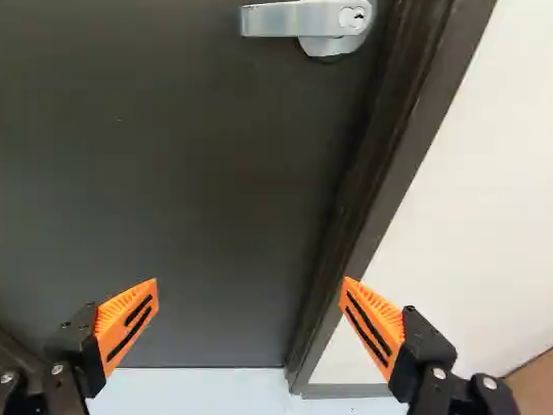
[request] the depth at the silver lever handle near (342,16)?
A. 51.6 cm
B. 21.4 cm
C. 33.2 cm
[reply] B
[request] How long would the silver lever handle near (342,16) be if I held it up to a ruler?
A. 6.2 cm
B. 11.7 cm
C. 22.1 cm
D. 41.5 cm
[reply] B
